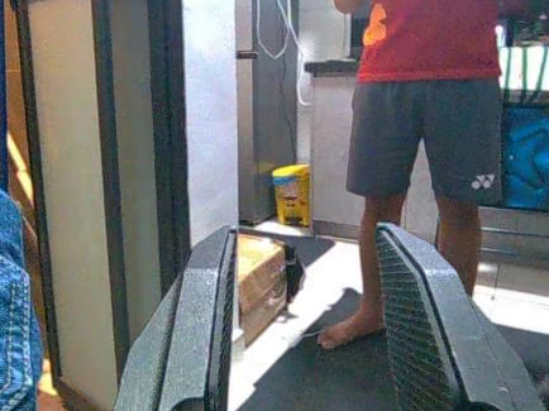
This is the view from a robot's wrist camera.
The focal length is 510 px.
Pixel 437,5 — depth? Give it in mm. 1105 mm
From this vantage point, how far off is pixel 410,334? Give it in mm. 92 mm
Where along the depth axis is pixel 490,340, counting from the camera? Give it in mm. 80 mm
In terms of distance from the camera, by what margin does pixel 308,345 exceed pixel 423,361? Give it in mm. 1304 mm
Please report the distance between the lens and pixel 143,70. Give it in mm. 972 mm
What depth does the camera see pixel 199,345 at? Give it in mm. 77 mm
